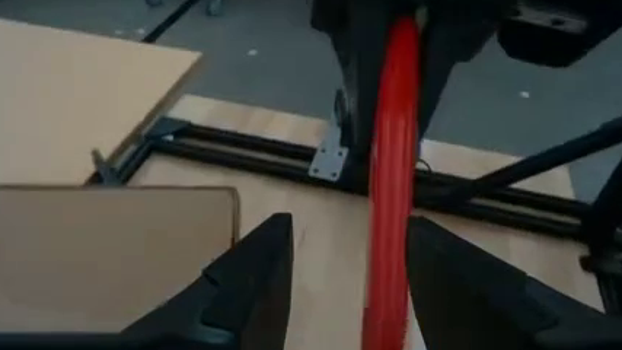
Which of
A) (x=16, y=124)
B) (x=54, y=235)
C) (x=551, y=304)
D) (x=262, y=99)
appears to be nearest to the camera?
(x=551, y=304)

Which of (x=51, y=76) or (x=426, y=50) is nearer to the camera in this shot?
(x=426, y=50)

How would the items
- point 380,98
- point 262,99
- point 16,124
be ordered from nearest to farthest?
1. point 380,98
2. point 16,124
3. point 262,99

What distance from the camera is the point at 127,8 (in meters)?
3.013

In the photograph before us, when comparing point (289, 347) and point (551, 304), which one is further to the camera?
point (289, 347)

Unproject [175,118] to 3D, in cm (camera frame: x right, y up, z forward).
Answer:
(-25.2, 10.5, 87.4)

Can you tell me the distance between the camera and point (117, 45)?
3.697 ft

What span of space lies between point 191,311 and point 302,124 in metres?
0.841

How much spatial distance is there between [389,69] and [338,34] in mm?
40

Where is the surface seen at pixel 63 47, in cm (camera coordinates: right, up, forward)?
(-58.9, 30.3, 110.2)

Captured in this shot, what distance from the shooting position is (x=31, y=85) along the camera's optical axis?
0.973 meters

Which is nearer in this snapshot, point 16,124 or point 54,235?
point 54,235

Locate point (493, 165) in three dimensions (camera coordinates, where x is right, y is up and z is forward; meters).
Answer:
(0.330, 0.018, 0.852)

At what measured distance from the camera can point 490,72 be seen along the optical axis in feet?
8.936

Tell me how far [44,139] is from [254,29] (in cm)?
226.5

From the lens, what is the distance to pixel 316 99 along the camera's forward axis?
238.7cm

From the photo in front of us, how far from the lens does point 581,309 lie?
66 millimetres

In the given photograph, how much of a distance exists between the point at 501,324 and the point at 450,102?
2.513 meters

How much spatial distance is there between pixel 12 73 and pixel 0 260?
2.953ft

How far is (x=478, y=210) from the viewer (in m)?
0.746

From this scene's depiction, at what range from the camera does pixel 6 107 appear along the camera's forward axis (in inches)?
35.78

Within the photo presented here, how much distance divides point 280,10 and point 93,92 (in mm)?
2441

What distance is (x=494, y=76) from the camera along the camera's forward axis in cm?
269.5
